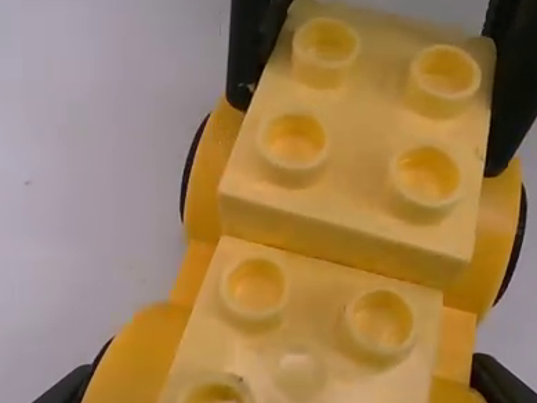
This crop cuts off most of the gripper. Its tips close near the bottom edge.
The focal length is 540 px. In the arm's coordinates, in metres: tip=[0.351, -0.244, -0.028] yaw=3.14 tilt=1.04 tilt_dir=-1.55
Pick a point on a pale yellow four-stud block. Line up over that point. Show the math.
Pale yellow four-stud block: at (305, 391)
Spot straight below the gripper: (279, 391)
Offset right in the picture ≈ 0.005 m
Offset up in the picture ≈ -0.009 m
Picture right, in the arm's axes = (cos(yaw), sin(yaw)) = (cos(3.14), sin(3.14)) = (-1.000, 0.002)
Picture up, in the arm's axes = (-sin(yaw), cos(yaw)) = (-0.002, -1.000)
Move = offset right × picture right + offset up × picture up = 0.005 × (-1.000, 0.002) + (-0.009) × (-0.002, -1.000) = (-0.005, 0.009) m
New position = tip + move = (0.351, -0.244) + (-0.005, 0.009) = (0.346, -0.235) m
Distance to move = √((-0.005)² + 0.009²) = 0.010 m
Lined up to begin with (within 0.02 m)? 0.010 < 0.02, so yes
